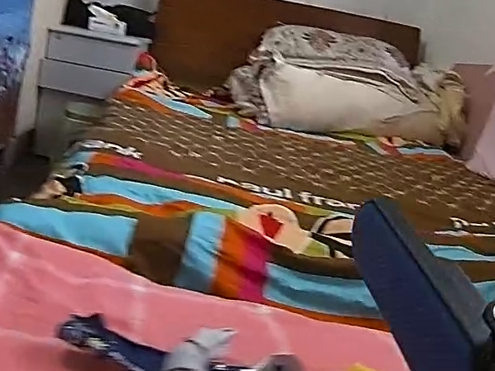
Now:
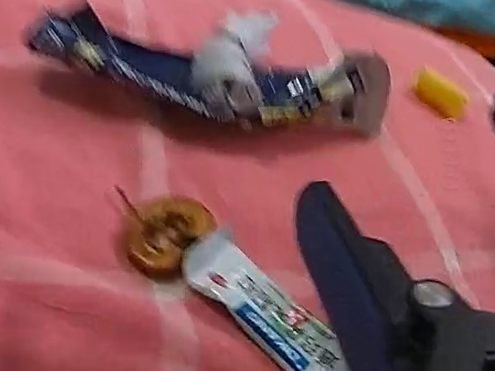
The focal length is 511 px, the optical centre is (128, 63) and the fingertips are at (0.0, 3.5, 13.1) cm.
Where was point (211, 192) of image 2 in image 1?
out of view
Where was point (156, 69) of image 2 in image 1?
[139, 358]
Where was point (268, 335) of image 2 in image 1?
out of view
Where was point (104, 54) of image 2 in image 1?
[105, 345]
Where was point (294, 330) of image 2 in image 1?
out of view
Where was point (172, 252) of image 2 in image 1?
out of view
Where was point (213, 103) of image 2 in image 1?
out of view
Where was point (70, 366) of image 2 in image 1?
out of view
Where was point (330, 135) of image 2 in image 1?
out of view
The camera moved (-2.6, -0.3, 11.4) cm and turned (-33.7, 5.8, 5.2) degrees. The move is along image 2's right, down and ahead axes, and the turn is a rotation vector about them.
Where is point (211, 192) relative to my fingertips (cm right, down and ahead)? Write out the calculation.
In image 1: out of view, so can't triangulate
Estimated depth ≈ 16.9 cm
Right of the camera ≈ 2.8 cm
Down from the camera ≈ 4.5 cm
Offset = (right, down, depth) - fingertips = (2.8, 4.5, 16.9) - (0.0, 3.5, 13.1) = (2.8, 1.0, 3.8) cm
Between the fingers? no
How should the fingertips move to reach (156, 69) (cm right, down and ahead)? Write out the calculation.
In image 1: (139, 358)
Lens distortion: too large to triangulate
Estimated depth ≈ 19.1 cm
Right of the camera = (x - centre x) × depth / focal length = (156 - 128) × 19.1 / 511 = 1.0 cm
Down from the camera = (y - centre y) × depth / focal length = (69 - 63) × 19.1 / 511 = 0.2 cm
Offset = (right, down, depth) - fingertips = (1.0, 0.2, 19.1) - (0.0, 3.5, 13.1) = (1.0, -3.3, 6.0) cm
Between the fingers? no
